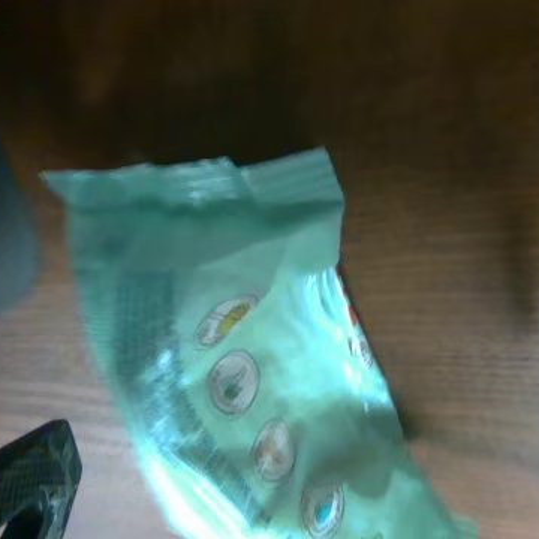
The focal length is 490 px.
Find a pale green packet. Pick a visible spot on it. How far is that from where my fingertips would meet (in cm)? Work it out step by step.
Where the fingertips would meet: pixel (331, 446), depth ~ 9.5 cm
Pale green packet: pixel (271, 416), depth ~ 10.5 cm
Forward = object depth - fingertip depth = 10.5 - 9.5 = 1.0 cm
Right of the fingertips ~ -1.3 cm
Down from the fingertips ~ -0.3 cm
Distance = sqrt(forward**2 + right**2 + down**2) = sqrt(1.0**2 + (-1.3)**2 + (-0.3)**2) = 1.7 cm
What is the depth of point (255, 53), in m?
0.108
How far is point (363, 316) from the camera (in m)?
0.127
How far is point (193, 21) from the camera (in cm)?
10.9
